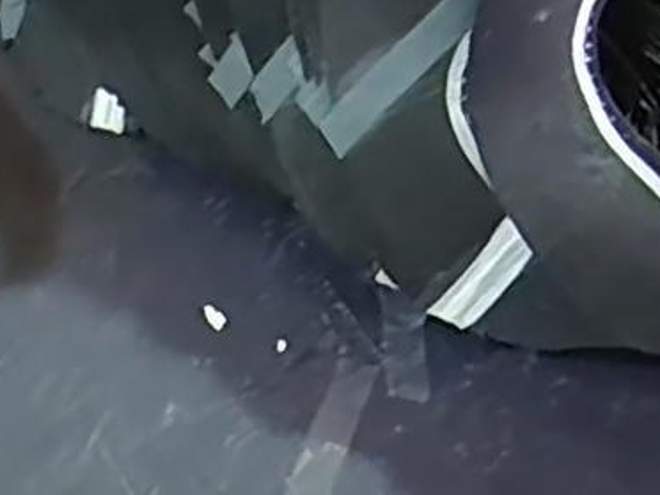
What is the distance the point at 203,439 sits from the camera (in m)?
0.394

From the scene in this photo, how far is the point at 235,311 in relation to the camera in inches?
16.95

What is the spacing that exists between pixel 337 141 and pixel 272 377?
96 mm

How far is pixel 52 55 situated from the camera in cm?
52.1

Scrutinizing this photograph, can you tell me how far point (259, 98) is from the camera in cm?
41.2

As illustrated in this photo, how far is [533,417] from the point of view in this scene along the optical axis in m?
0.400

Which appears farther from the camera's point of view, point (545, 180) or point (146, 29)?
point (146, 29)

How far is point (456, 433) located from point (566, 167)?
107 mm

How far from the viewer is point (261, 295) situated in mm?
436

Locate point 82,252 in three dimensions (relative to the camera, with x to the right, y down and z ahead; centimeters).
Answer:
(-10.4, 0.2, 44.2)

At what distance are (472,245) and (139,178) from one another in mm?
161

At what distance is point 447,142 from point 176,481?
0.157 meters

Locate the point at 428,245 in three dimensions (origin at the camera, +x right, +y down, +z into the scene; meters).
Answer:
(0.036, -0.001, 0.390)

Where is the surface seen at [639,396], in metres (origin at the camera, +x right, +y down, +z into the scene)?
(0.120, 0.058, 0.408)

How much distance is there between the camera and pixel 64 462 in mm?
387

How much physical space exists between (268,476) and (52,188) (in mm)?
168

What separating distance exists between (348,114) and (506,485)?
0.147m

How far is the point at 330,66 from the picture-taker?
0.392m

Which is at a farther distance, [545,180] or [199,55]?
[199,55]

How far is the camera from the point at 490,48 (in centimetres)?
37.6
